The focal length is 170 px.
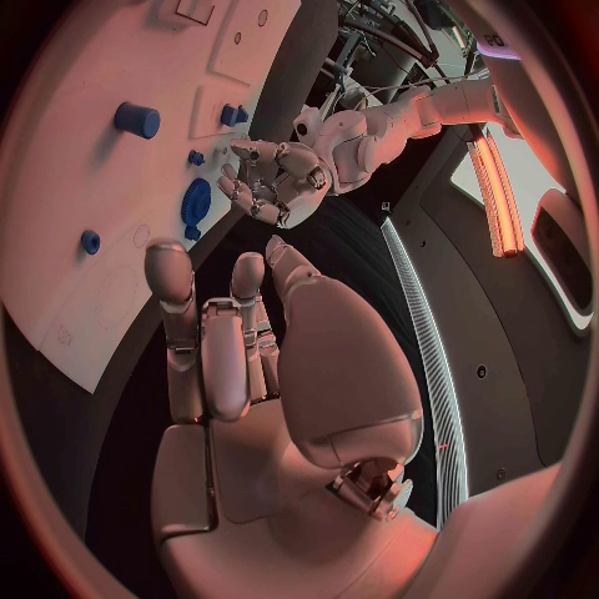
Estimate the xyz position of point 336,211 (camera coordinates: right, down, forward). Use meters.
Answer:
(0.519, -0.886, 1.972)

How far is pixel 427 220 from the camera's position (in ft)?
6.412

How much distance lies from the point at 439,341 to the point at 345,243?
4.295ft

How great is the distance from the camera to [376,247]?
2.211 m

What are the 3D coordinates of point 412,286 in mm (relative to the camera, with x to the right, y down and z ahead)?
(1597, -139, 1958)

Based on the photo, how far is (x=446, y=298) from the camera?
142.6 centimetres

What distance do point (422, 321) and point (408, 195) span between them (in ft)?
6.615

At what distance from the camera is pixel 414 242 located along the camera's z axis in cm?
210.1

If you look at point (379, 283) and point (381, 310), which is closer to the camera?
point (381, 310)

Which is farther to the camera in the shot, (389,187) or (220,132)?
(389,187)

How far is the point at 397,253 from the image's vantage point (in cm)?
241.2

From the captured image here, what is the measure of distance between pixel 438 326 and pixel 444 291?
343mm

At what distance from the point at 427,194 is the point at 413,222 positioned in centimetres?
49.1

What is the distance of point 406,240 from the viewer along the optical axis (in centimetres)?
229.8

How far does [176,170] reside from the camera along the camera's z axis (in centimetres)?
14.8

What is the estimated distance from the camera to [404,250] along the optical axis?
2.264 metres

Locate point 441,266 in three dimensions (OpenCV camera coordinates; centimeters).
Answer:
(179.6, -32.3, 158.9)

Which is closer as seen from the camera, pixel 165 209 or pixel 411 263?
pixel 165 209

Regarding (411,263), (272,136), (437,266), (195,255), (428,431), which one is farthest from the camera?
(411,263)

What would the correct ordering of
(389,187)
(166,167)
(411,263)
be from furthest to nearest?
(389,187) → (411,263) → (166,167)

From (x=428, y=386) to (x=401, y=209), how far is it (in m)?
2.503

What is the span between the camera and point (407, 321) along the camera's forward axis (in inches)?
65.16

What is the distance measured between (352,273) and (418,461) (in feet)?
4.348
